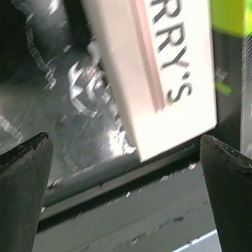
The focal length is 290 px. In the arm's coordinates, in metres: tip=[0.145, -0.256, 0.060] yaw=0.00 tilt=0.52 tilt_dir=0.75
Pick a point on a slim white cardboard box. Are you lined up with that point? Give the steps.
Slim white cardboard box: pixel (145, 37)
Where the gripper would land: (99, 99)
Offset right in the image ≈ 0.015 m
Offset up in the image ≈ 0.050 m
Image right, in the arm's axes = (cos(yaw), sin(yaw)) = (cos(0.00), sin(0.00)) = (1.000, 0.000)
Image up, in the arm's axes = (-sin(yaw), cos(yaw)) = (0.000, 1.000)
Move = offset right * image right + offset up * image up = 0.015 * (1.000, 0.000) + 0.050 * (0.000, 1.000) = (0.015, 0.050) m
Target = tip + move = (0.145, -0.256) + (0.015, 0.050) = (0.160, -0.206) m
Distance to move = sqrt(0.015^2 + 0.050^2) = 0.052 m
Lined up (within 0.02 m)? 0.052 >= 0.02, so no
